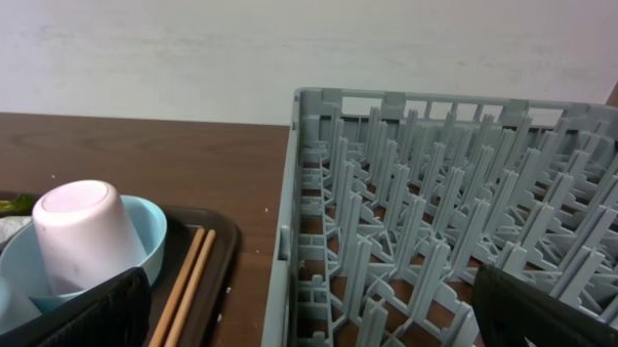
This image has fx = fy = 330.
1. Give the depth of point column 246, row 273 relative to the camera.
31.2 cm
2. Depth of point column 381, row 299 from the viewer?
27.4 cm
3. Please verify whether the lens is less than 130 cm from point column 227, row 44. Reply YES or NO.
YES
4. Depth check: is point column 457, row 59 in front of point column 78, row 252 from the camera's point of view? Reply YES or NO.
NO
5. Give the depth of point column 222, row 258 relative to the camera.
32.1 cm
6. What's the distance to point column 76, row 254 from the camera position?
23.6 cm
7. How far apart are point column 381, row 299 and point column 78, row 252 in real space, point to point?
23.5 cm
